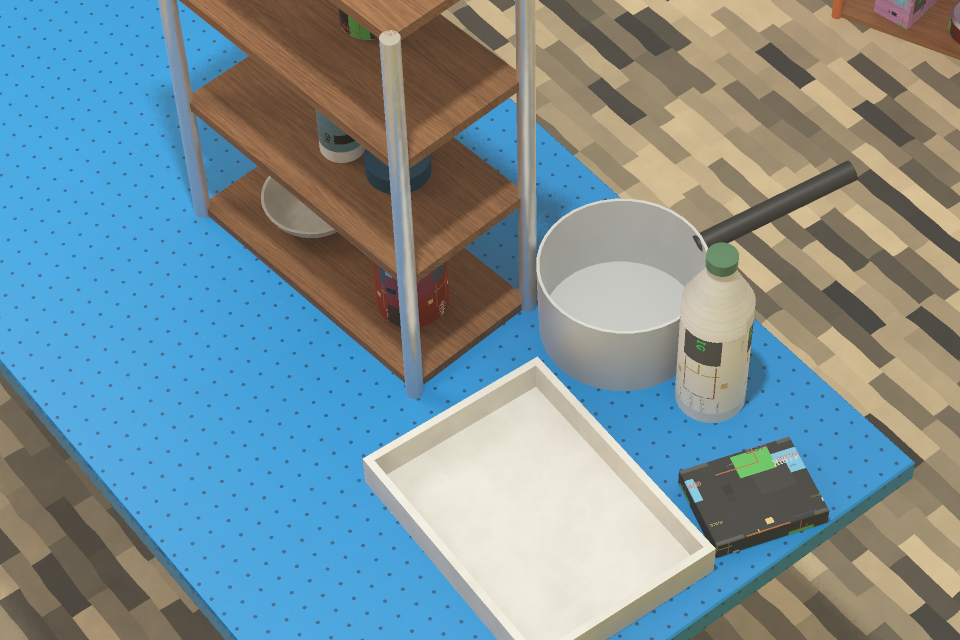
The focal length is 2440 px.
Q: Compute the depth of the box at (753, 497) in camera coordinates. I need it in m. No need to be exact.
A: 2.3
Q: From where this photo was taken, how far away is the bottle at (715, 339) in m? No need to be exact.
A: 2.3
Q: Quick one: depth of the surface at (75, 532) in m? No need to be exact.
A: 3.1
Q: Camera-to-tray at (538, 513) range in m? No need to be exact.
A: 2.3
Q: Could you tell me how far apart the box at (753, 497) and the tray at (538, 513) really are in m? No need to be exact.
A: 0.2
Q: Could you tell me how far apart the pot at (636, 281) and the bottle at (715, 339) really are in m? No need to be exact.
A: 0.2
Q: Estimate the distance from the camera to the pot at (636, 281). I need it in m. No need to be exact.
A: 2.5
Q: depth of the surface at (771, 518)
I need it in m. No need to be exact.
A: 2.3
